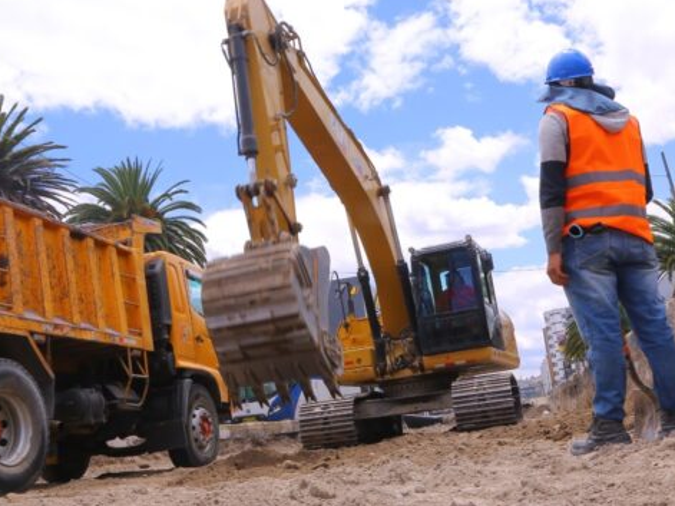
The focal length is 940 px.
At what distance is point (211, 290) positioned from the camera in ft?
17.6

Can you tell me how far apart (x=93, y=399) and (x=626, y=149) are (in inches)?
227

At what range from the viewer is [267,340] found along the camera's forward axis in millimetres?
5346

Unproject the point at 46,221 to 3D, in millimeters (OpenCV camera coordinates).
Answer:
(-2646, -287, 8407)

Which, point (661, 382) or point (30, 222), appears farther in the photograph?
point (30, 222)

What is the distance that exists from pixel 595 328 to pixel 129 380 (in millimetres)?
5969

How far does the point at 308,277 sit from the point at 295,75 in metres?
2.53

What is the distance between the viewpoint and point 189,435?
10.1 m

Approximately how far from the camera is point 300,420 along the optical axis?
36.4ft

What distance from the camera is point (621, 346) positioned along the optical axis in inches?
193

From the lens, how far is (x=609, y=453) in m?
4.57

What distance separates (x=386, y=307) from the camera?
35.9ft

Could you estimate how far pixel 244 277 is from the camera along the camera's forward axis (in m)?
5.33

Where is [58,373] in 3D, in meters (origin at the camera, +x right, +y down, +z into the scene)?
(-2.76, 1.19, 9.12)

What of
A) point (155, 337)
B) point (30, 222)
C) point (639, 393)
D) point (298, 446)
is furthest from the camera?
point (298, 446)

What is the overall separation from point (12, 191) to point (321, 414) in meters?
26.1

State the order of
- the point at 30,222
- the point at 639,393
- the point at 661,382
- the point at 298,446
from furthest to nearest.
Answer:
the point at 298,446 → the point at 30,222 → the point at 639,393 → the point at 661,382

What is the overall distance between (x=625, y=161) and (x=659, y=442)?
1479 mm

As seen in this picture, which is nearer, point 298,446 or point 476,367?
point 476,367

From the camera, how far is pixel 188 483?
614 cm

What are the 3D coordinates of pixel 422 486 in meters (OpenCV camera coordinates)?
(0.40, 1.11, 4.51)

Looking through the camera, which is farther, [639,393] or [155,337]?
[155,337]

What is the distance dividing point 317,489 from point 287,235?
189 cm
